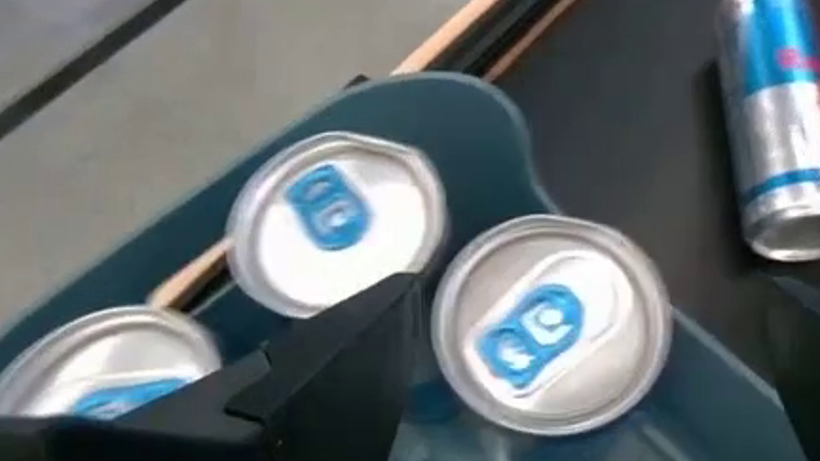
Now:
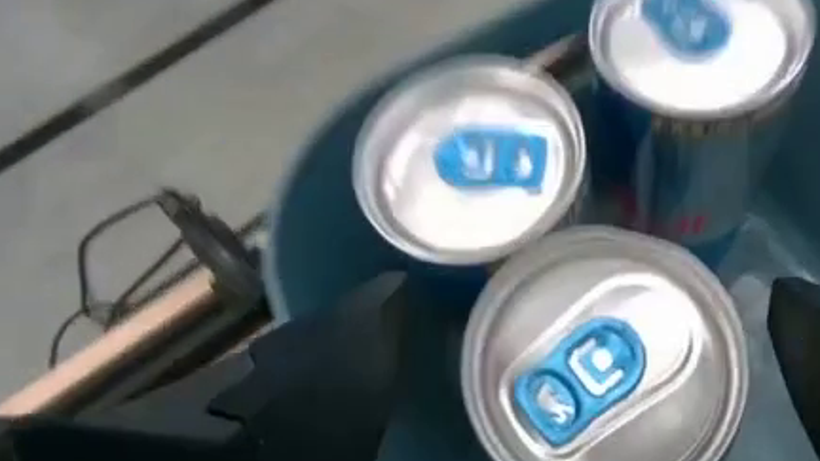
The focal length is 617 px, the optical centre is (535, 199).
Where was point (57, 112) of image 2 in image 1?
out of view
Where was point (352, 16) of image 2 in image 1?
[149, 105]
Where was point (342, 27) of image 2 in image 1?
[140, 119]
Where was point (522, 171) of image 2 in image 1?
hidden
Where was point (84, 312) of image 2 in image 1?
out of view
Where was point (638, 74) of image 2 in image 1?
[284, 276]
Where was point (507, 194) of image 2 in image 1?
hidden
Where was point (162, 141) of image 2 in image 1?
out of view
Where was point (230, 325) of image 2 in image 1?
out of view
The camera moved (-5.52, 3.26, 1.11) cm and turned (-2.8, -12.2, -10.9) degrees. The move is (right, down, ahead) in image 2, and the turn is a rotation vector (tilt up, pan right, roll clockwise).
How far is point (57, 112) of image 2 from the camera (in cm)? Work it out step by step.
Same point in image 1: out of view, so can't triangulate
Depth ≈ 149.6 cm
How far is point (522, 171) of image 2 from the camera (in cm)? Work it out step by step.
Same point in image 1: hidden, so can't triangulate
Depth ≈ 13.6 cm
